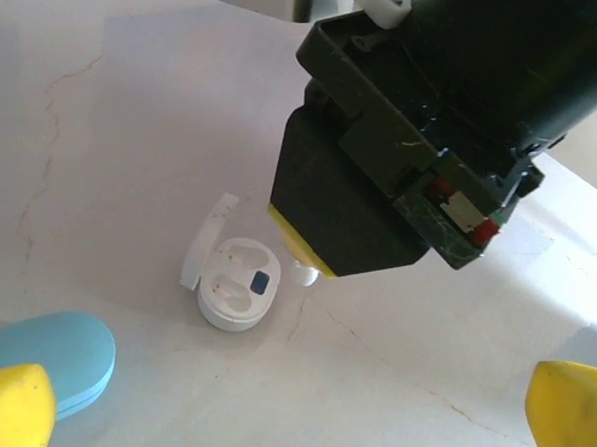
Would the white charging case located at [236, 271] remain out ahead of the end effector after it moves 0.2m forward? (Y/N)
N

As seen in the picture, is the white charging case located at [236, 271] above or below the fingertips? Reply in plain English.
The white charging case located at [236, 271] appears above the fingertips in the picture.

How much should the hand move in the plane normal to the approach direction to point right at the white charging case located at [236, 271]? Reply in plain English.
To center the white charging case located at [236, 271] on the tool axis, the gripper moves 0.027m left and 0.073m down.

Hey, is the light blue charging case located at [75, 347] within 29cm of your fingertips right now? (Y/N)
Y

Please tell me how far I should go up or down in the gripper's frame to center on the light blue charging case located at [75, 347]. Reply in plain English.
The TCP, moving up or down in gripper coordinates to center on the light blue charging case located at [75, 347], needs to go 0.064m down.

